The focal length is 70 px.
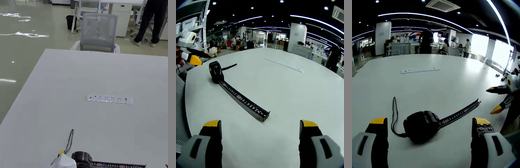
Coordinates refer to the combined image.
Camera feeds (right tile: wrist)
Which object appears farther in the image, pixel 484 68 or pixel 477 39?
pixel 477 39

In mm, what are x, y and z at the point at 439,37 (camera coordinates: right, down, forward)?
(205, -2345, 3210)

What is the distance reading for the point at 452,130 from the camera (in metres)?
0.194

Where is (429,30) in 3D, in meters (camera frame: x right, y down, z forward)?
(-0.244, -2.236, 2.450)

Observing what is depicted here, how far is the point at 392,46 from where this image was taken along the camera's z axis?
1.223 m

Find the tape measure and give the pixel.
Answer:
[422, 125]

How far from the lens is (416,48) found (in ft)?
9.397

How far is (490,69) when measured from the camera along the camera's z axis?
1.194 metres

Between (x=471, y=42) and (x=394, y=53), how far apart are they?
5.821 meters

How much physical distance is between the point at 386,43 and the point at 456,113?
5117 mm

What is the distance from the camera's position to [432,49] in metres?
3.116

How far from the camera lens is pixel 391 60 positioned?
2.125 feet

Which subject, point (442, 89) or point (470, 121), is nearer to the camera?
point (470, 121)

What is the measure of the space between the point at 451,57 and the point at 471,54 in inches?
181.61

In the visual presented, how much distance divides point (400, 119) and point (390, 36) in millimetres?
5800

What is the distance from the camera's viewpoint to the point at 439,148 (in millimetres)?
141

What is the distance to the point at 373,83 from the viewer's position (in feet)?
1.008

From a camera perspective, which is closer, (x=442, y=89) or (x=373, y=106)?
(x=373, y=106)
